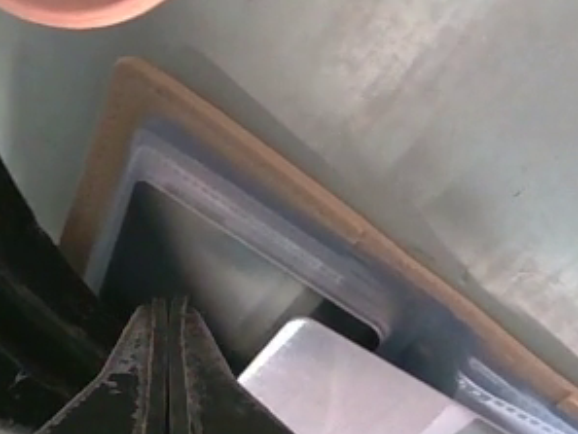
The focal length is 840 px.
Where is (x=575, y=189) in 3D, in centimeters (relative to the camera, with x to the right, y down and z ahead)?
(4.2, -0.4, 13.2)

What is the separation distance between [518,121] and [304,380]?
6.2cm

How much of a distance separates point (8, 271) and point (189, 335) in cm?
5.0

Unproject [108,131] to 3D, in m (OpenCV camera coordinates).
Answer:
(-0.038, -0.018, 0.171)

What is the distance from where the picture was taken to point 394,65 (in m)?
0.138

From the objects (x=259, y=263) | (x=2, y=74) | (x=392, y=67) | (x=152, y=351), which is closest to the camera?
(x=152, y=351)

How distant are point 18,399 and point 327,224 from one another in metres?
0.065

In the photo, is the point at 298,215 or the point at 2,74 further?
the point at 2,74

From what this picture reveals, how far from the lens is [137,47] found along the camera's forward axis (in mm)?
164

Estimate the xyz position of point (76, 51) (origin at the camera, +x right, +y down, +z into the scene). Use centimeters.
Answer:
(-4.5, -3.5, 17.3)

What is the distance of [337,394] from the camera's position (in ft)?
0.521

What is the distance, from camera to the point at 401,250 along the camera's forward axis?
6.01 inches

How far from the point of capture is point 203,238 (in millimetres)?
163

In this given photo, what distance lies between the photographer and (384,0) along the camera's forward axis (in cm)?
13.3

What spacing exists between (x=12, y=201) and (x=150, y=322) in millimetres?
48

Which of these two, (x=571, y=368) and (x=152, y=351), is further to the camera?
(x=571, y=368)

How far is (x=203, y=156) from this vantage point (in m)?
0.156

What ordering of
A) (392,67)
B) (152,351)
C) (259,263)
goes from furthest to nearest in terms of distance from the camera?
(259,263)
(392,67)
(152,351)

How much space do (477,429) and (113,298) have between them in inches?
3.10

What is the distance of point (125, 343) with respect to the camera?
0.118m

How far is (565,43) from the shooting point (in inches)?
4.83

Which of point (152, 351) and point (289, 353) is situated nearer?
point (152, 351)

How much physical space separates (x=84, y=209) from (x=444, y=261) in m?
0.079
